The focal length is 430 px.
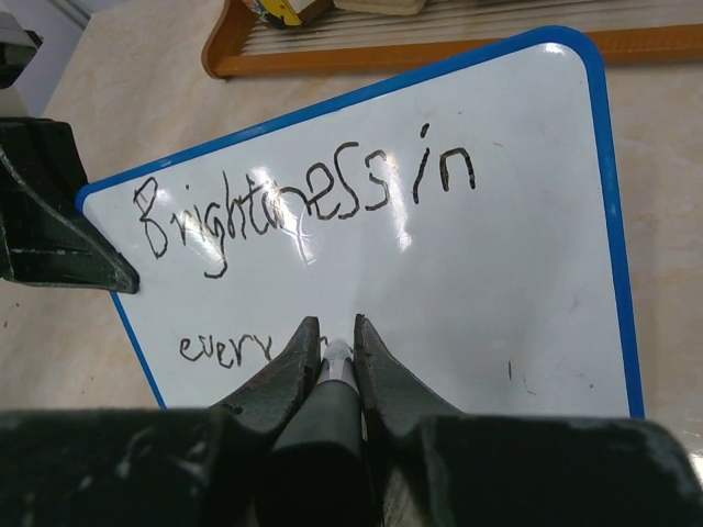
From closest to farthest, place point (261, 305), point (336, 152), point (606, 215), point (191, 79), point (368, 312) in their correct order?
point (606, 215)
point (336, 152)
point (368, 312)
point (261, 305)
point (191, 79)

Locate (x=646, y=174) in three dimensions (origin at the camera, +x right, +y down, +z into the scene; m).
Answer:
(0.190, -0.060, 0.274)

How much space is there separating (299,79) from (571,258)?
1.205 ft

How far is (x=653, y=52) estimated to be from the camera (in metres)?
0.279

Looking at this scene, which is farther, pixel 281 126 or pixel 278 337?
pixel 278 337

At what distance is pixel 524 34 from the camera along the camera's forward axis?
164 mm

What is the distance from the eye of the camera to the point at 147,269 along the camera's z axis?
0.898 ft

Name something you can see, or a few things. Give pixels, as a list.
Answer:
- marker [336, 354]

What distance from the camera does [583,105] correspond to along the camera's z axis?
164 millimetres

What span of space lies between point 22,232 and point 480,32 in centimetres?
38.1

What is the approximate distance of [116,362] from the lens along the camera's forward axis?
426mm

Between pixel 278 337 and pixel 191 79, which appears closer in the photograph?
pixel 278 337

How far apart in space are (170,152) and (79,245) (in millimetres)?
279

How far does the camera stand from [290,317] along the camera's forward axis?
0.246 metres

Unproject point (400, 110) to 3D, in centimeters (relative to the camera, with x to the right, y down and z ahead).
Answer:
(2.2, -6.9, 18.9)

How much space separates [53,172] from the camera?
0.901ft

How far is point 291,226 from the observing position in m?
0.227

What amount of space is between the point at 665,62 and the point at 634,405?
0.790ft
